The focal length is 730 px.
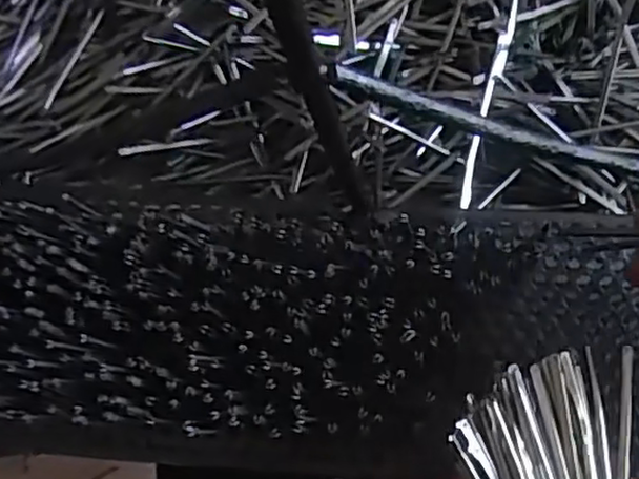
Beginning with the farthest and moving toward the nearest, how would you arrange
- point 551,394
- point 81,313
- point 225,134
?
point 225,134
point 81,313
point 551,394

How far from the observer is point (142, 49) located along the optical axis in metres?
0.49

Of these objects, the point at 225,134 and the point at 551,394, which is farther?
the point at 225,134

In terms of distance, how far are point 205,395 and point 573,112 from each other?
10.45 inches

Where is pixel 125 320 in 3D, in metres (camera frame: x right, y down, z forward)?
(-0.092, 0.040, 0.364)

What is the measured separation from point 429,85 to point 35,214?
0.748 ft

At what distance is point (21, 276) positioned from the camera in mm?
374

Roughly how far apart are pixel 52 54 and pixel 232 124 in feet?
0.48

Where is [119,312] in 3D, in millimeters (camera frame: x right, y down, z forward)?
(-95, 36, 365)

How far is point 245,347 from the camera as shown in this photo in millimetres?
347

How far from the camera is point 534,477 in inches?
11.45

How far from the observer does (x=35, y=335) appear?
36.6cm

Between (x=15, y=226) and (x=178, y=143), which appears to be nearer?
(x=15, y=226)

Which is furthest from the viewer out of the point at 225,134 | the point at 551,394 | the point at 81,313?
the point at 225,134

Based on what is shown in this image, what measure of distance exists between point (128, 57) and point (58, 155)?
78mm

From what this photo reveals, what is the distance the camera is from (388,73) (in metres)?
0.44

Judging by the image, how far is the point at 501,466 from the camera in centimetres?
29.1

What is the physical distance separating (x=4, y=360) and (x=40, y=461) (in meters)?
0.73

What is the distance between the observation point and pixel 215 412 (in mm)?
342

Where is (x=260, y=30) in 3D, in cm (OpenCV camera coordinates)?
(-3.3, -12.3, 45.5)

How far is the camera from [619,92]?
41.8 cm

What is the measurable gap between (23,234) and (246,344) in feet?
0.41

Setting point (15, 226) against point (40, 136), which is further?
point (40, 136)
